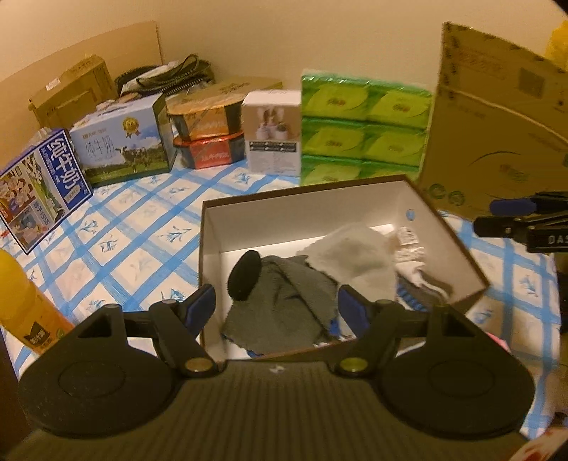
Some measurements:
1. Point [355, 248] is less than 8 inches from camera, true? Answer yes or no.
No.
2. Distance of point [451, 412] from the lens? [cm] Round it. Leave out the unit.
4
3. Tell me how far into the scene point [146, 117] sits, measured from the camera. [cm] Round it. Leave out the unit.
57
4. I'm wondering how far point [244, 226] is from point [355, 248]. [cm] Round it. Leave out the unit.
18
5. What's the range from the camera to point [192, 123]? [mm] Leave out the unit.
595
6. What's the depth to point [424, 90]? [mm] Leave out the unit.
409
